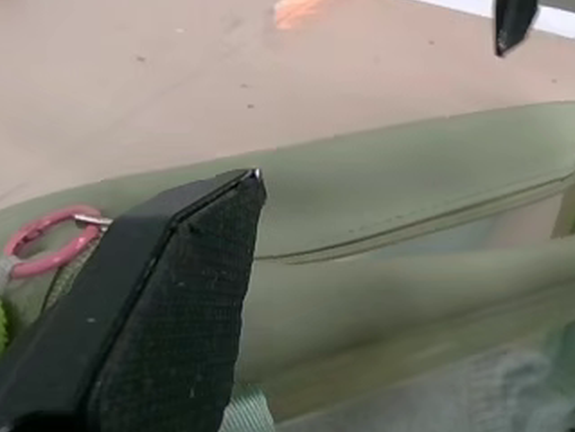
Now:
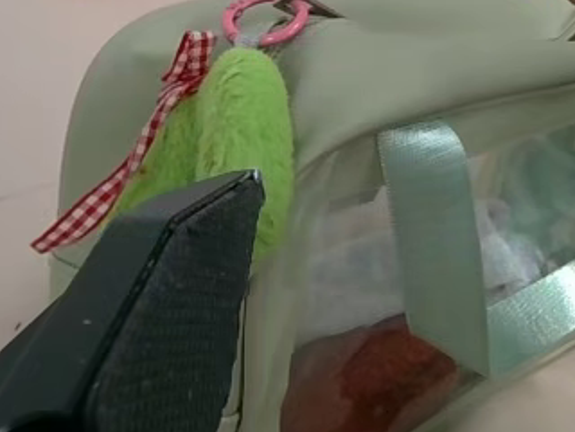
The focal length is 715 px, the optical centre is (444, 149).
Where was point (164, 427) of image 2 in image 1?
on the gripper
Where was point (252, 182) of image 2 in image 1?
on the gripper
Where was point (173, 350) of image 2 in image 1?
on the gripper
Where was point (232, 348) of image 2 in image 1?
on the gripper
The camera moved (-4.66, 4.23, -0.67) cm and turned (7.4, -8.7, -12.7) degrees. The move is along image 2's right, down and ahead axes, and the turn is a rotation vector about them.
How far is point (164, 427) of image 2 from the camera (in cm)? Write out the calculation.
In image 1: it moves with the camera, so can't triangulate
Estimated depth ≈ 6.8 cm
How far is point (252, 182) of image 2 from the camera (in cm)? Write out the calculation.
In image 1: it moves with the camera, so can't triangulate
Estimated depth ≈ 10.1 cm
